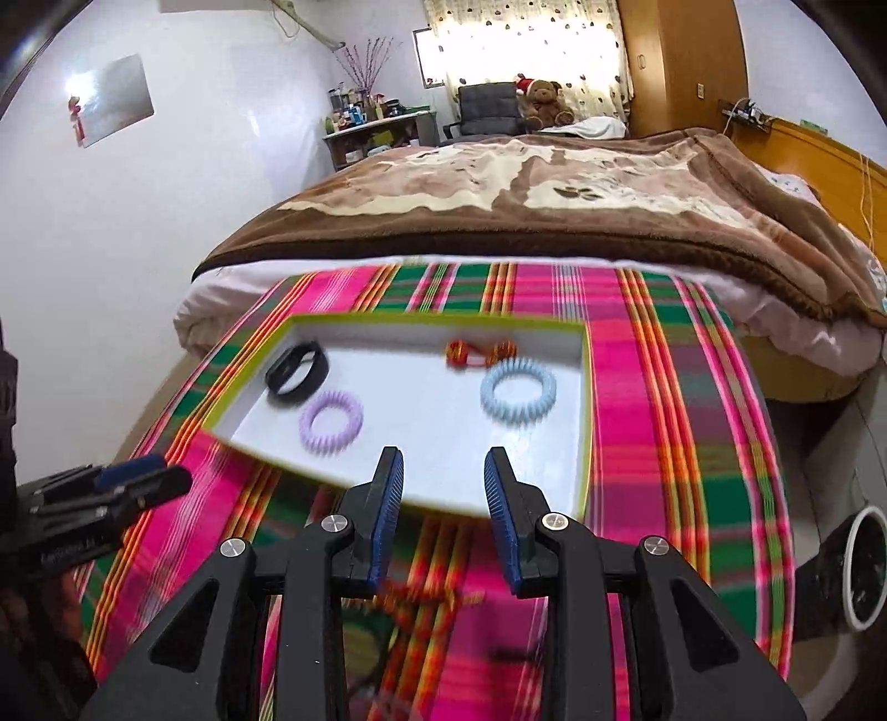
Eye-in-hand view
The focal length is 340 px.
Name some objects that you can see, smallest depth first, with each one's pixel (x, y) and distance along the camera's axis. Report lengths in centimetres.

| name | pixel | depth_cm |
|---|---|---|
| light blue spiral hair tie | [509, 414] | 22.4 |
| purple spiral hair tie | [348, 402] | 25.2 |
| red beaded bracelet | [457, 351] | 26.6 |
| white tray | [394, 364] | 28.4 |
| black wristband | [284, 367] | 29.3 |
| brown blanket | [690, 197] | 68.7 |
| brown teddy bear | [542, 103] | 172.0 |
| black office chair | [491, 109] | 181.9 |

